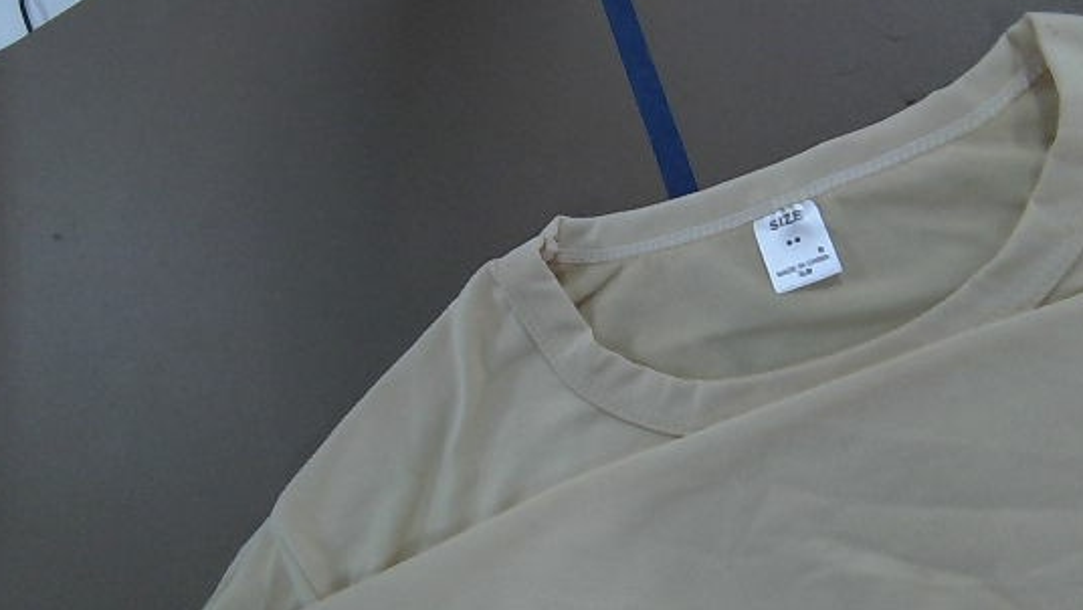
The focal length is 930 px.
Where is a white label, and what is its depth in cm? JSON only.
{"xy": [797, 249], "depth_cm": 28.8}
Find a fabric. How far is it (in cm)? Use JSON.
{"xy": [653, 499], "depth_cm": 28.8}
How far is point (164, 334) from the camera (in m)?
0.391
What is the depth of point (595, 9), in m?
0.341
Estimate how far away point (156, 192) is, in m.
0.411
